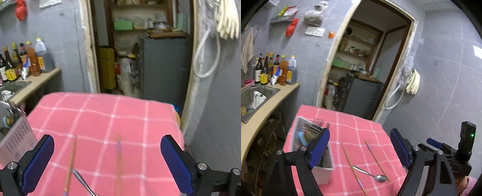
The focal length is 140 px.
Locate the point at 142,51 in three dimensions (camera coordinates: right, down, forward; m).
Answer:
(0.206, -0.410, 1.203)

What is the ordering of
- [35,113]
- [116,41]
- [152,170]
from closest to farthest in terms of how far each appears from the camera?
[152,170], [35,113], [116,41]

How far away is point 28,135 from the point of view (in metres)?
0.271

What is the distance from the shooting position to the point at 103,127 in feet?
1.348

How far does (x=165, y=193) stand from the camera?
0.232m

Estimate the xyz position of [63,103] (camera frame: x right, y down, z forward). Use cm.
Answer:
(-21.1, 2.2, 49.1)

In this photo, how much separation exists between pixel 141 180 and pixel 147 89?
112.7 centimetres

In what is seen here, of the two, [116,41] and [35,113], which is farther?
[116,41]

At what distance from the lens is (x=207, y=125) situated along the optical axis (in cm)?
84.6

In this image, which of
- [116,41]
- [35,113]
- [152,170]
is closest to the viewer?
[152,170]

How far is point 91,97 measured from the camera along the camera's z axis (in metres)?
0.526

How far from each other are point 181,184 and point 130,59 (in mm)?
1936

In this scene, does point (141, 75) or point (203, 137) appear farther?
point (141, 75)

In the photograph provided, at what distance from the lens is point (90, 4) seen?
0.744m

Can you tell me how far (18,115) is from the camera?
0.833 ft

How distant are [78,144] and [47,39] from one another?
81.6cm

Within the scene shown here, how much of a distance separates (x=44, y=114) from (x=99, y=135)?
22.2cm

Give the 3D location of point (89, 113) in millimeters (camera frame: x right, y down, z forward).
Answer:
(-99, 51, 447)

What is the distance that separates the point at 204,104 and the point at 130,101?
0.708 meters

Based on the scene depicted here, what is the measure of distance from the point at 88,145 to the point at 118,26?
70.54 inches

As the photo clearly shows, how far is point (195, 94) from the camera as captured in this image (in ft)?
2.931

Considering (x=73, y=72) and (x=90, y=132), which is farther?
(x=73, y=72)

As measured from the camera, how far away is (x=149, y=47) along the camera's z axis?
3.702ft
